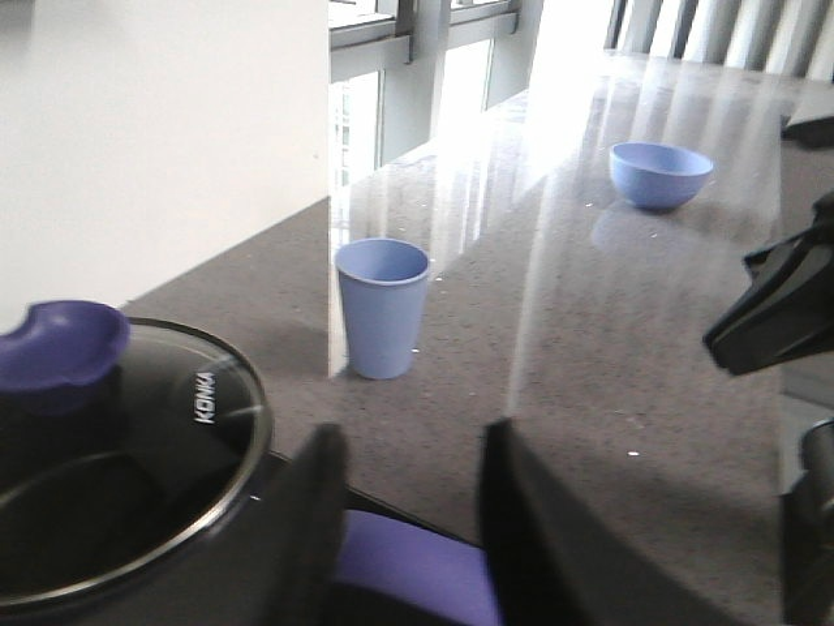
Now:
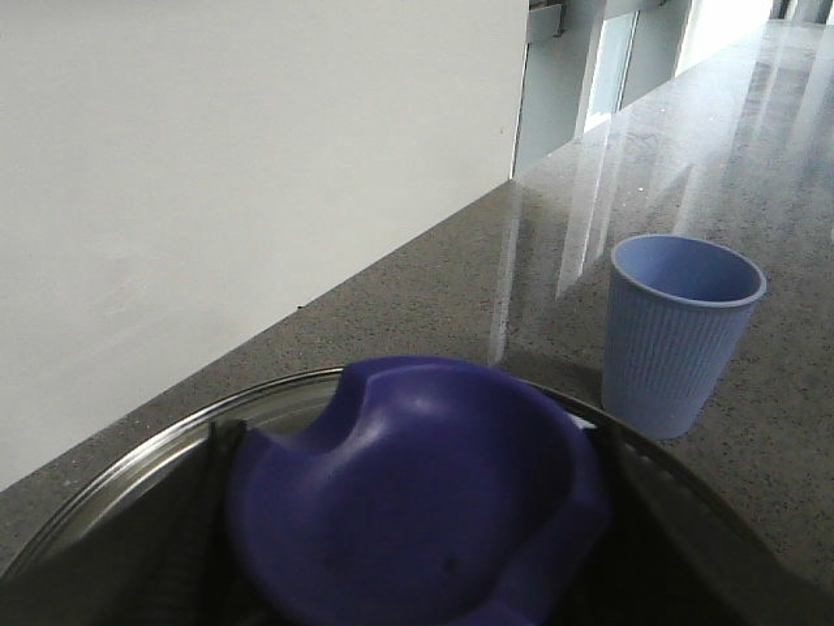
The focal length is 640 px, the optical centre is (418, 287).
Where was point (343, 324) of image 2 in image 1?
[162, 312]
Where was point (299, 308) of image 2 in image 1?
[128, 301]
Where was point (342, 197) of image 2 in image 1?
[162, 213]
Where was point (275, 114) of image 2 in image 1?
[94, 152]
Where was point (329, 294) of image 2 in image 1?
[155, 290]
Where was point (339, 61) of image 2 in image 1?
[149, 111]
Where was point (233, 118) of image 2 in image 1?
[57, 157]
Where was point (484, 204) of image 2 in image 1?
[302, 215]
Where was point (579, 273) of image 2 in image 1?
hidden
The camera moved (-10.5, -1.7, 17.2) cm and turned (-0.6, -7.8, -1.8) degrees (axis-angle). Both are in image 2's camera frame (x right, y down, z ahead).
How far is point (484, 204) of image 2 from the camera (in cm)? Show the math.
In image 1: (302, 215)
Lens distortion: small
Corrected for the turn = (302, 215) rotated by (0.6, 7.8, 1.8) degrees = (393, 207)
Disparity in x = 393 - 484 = -91 px
Pixels from centre = 393 - 418 = -25 px
Depth = (focal length * move right - pixels from centre * move ahead) / disparity = (640 * (-10.5) - (-25) * 17.2) / (-91) = (-6720 - (-430)) / (-91) = -6290 / (-91) = 69.1 cm
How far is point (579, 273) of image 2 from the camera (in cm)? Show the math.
In image 1: hidden, so can't triangulate
Depth by eye ≈ 57.7 cm
